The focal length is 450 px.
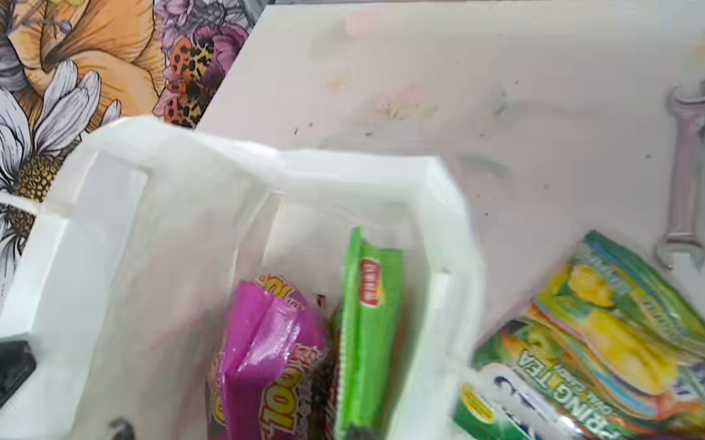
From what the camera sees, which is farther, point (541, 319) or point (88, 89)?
point (88, 89)

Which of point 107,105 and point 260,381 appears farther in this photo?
point 107,105

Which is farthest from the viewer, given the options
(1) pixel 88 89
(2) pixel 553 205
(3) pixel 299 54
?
(3) pixel 299 54

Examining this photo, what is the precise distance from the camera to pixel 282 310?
278mm

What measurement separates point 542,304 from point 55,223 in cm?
33.4

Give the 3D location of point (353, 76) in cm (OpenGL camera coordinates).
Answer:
(-0.4, 16.8, -57.0)

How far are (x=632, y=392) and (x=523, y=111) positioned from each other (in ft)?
0.798

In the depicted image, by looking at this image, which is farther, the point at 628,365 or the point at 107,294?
the point at 628,365

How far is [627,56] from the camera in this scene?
0.466 m

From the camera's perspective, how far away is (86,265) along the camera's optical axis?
192 millimetres

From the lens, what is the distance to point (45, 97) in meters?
0.474

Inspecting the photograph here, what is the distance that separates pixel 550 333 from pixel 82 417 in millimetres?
311

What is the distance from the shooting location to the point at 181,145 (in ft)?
0.696

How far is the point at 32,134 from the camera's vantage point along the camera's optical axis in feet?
1.546

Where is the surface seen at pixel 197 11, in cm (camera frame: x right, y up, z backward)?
(-23.8, 30.0, -63.9)

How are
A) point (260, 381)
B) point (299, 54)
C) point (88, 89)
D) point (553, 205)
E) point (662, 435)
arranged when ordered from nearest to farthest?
point (260, 381) < point (662, 435) < point (553, 205) < point (88, 89) < point (299, 54)

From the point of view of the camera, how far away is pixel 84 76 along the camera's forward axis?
0.509 meters

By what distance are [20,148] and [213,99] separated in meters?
0.279

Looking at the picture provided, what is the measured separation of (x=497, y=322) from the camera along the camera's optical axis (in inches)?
16.04

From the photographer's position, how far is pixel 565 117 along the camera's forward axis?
46.1cm

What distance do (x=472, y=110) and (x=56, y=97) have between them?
0.485m

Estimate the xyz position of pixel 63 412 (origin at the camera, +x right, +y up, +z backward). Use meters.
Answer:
(-0.141, -0.089, -0.196)

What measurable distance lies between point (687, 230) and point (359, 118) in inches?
11.55
